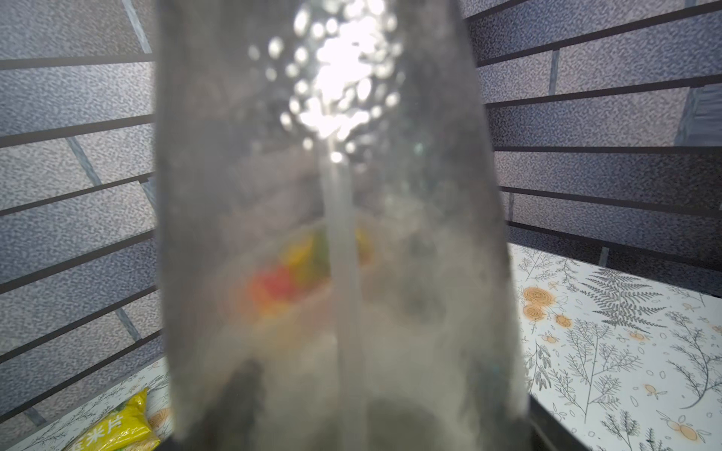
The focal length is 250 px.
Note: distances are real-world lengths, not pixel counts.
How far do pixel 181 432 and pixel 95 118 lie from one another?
541 mm

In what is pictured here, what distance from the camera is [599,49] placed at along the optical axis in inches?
16.60

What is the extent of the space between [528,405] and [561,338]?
0.393 m

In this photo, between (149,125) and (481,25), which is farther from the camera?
(481,25)

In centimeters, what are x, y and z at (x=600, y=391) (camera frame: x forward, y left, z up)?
(29.6, -27.6, -18.4)

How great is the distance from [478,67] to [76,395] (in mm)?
986

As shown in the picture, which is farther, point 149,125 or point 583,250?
point 583,250

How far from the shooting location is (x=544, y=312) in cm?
40.3

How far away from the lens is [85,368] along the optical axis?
0.443 m

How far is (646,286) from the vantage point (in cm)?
41.0

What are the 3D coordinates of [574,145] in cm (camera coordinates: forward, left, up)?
(49.1, -40.6, 14.3)

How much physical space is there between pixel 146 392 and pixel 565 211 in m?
0.818

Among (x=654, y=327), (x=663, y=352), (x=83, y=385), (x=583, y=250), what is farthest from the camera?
(x=583, y=250)

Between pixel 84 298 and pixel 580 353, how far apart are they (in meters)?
0.767

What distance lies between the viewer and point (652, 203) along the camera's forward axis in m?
0.438

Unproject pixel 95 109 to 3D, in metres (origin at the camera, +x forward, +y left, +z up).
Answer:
(0.396, 0.422, 0.168)

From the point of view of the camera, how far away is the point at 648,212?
446mm

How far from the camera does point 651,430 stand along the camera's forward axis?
257 millimetres

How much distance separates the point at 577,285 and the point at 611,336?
0.102 metres

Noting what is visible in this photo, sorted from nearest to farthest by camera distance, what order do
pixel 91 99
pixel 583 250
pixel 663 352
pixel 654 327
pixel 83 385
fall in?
pixel 663 352 < pixel 654 327 < pixel 91 99 < pixel 83 385 < pixel 583 250

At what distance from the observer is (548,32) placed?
1.519 ft

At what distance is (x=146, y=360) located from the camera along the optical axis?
49.6 cm
